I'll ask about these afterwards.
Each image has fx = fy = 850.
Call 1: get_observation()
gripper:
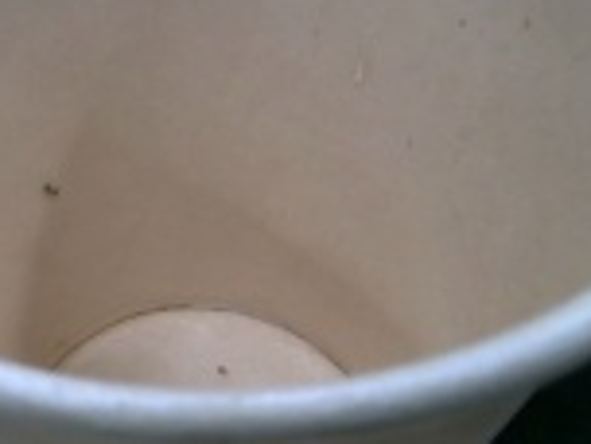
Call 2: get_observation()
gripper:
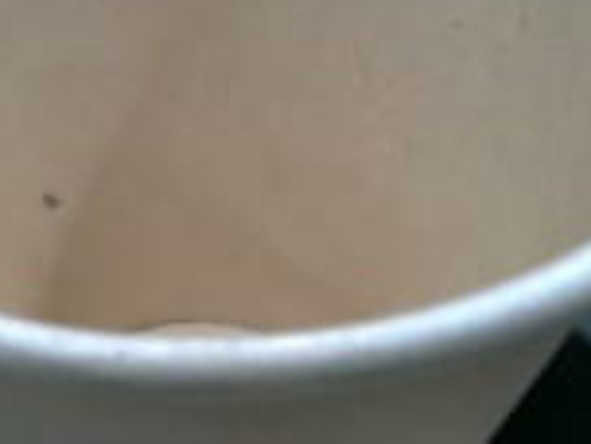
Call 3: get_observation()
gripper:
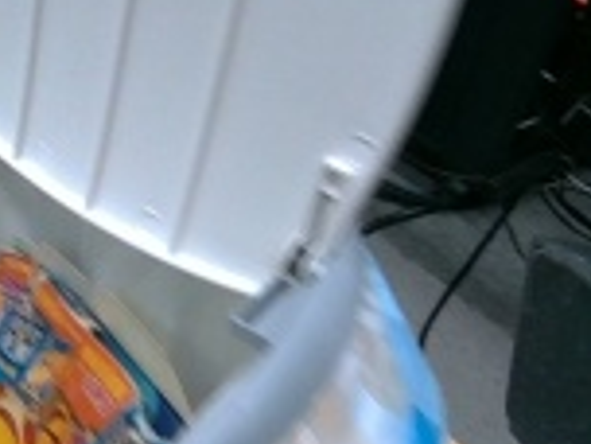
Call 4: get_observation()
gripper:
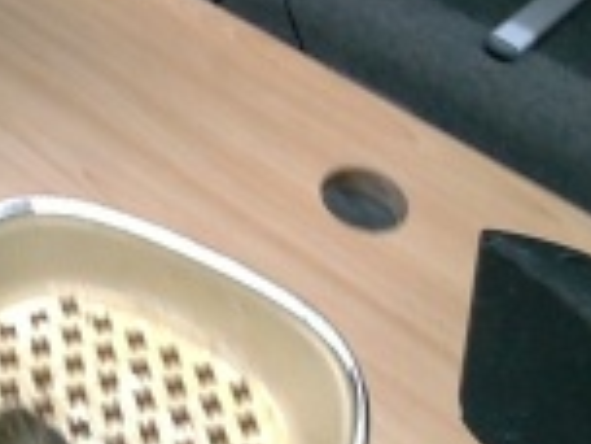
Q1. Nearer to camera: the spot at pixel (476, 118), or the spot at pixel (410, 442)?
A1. spot at pixel (410, 442)

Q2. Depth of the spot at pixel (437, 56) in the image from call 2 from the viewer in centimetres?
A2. 8.9

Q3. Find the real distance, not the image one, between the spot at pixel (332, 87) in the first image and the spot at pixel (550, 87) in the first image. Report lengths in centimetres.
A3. 2.6

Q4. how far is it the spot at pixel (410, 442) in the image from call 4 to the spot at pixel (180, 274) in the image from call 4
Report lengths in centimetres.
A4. 16.9

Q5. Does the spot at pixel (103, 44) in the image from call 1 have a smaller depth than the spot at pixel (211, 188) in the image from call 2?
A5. yes

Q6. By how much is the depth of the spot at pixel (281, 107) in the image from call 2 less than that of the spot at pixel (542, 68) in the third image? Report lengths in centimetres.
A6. 163.4

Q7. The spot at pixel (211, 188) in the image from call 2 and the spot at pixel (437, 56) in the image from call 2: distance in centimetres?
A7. 3.8

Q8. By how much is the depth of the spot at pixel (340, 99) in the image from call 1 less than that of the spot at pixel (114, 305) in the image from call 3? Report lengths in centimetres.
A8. 20.8

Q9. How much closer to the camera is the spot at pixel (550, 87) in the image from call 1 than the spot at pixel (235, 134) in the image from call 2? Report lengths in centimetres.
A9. 2.6

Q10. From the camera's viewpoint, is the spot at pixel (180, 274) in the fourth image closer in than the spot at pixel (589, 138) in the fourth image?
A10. yes

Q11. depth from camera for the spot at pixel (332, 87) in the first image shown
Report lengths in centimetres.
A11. 9.8

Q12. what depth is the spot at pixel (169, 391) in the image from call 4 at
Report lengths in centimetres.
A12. 26.4

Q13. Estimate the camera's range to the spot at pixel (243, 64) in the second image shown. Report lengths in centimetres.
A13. 9.8

